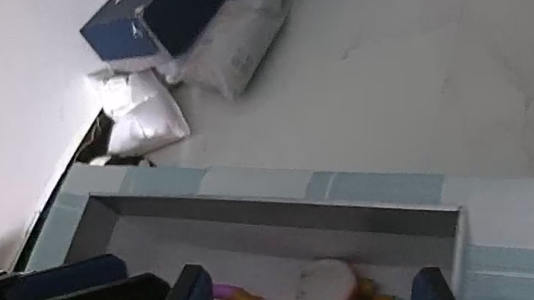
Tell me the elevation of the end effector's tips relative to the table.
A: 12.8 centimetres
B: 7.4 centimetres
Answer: B
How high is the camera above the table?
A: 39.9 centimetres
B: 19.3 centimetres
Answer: B
